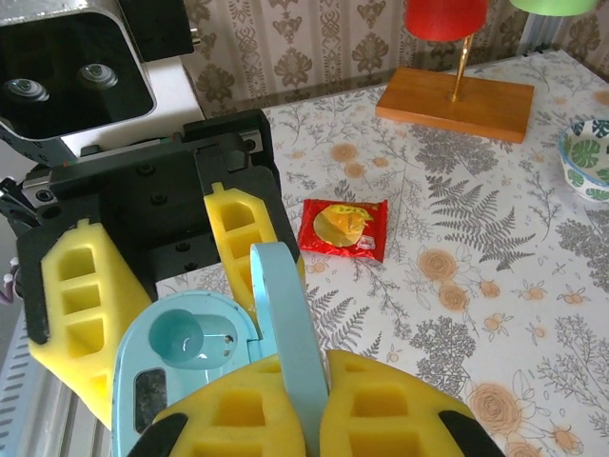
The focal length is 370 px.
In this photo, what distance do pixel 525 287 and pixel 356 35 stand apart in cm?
49.3

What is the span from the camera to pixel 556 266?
1.283 feet

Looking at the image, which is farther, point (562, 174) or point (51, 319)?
point (562, 174)

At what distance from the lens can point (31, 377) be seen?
1.230 ft

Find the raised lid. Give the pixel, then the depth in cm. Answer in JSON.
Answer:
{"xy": [286, 315], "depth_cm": 7.5}

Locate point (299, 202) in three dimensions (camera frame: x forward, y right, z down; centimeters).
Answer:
(48.7, -1.0, -3.4)

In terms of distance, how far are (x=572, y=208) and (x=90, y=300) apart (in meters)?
0.499

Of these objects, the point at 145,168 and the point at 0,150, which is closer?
the point at 145,168

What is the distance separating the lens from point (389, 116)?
56.9cm

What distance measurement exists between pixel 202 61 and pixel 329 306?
473mm

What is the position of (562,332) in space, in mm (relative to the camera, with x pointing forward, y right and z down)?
(348, 242, 99)

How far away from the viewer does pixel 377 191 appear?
483 mm

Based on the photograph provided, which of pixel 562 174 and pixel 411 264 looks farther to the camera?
pixel 562 174

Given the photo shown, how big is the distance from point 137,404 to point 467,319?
347 millimetres

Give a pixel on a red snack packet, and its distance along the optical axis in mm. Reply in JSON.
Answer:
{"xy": [344, 229], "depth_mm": 433}

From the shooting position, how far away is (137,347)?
0.093 meters

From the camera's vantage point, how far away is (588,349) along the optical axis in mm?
337

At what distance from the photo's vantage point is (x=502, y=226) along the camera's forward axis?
42.9 cm

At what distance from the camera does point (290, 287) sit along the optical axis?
0.079m
